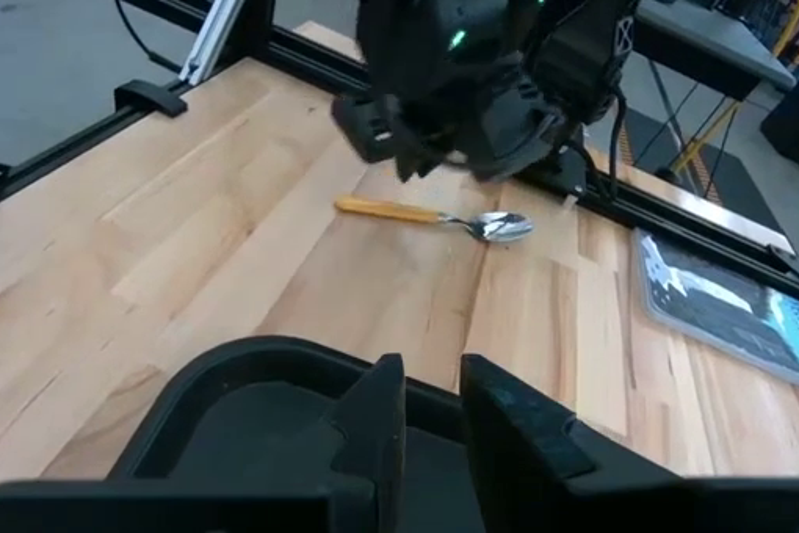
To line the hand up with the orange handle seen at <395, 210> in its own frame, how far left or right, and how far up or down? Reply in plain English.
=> Shift 6 millimeters to the left and 45 millimeters down.
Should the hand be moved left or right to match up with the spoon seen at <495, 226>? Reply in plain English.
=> For the spoon seen at <495, 226>, it's right.
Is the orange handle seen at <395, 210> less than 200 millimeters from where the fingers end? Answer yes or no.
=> no
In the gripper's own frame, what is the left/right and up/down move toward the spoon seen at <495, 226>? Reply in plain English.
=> Aligning the claw with the spoon seen at <495, 226> in gripper coordinates takes 90 millimeters to the right and 63 millimeters down.
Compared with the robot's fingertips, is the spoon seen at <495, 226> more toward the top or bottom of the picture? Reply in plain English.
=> The spoon seen at <495, 226> is nearer the top of the picture than the robot's fingertips.
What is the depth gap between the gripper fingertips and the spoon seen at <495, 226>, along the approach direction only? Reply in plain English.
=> Something like 383 millimeters.
